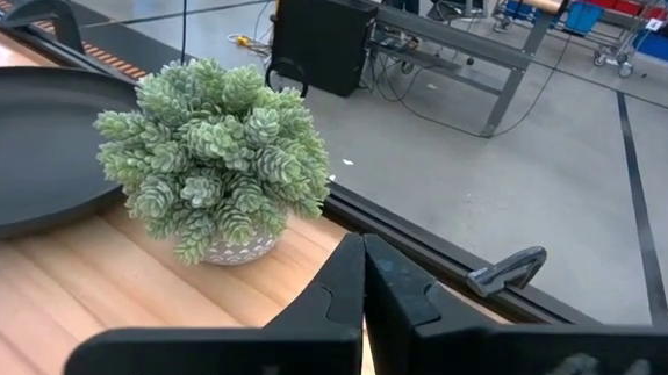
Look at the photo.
Prompt: The point at x=146, y=281 and the point at x=583, y=276: how much farther off is the second one? Round it. Write numbers in words.
Response: one hundred thirty centimetres

Prompt: What's the distance to the point at x=633, y=213 from the camera position? Round it. Write numbers in words.
Response: two hundred three centimetres

Prompt: What distance is the point at x=547, y=79 from the camera at? Round it. Write numbers in words.
Response: three hundred fifty-five centimetres

